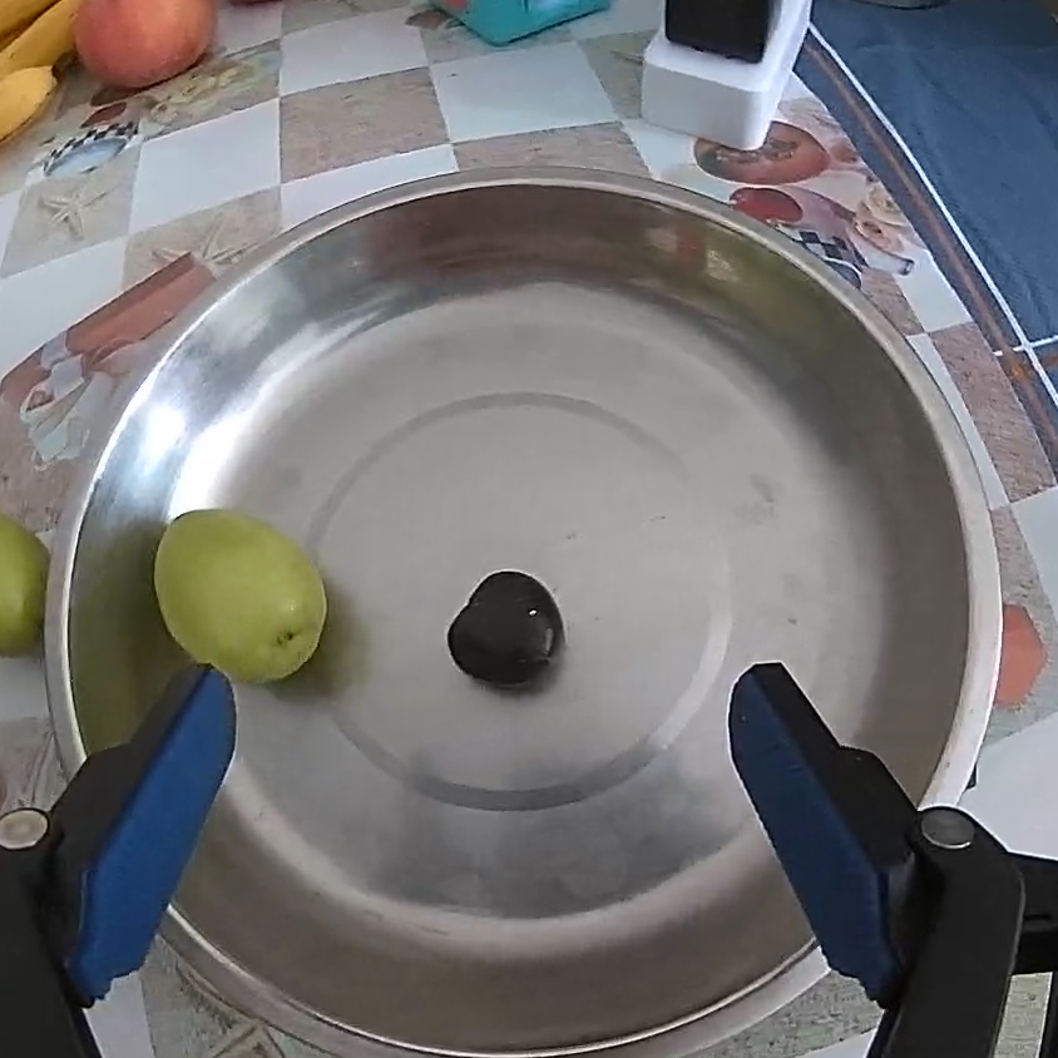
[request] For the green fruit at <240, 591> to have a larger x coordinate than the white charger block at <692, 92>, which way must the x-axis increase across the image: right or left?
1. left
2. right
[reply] 1
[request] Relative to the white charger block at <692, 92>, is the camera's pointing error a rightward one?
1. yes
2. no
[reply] 2
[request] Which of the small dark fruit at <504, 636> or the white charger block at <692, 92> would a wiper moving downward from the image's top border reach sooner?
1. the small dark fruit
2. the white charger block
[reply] 2
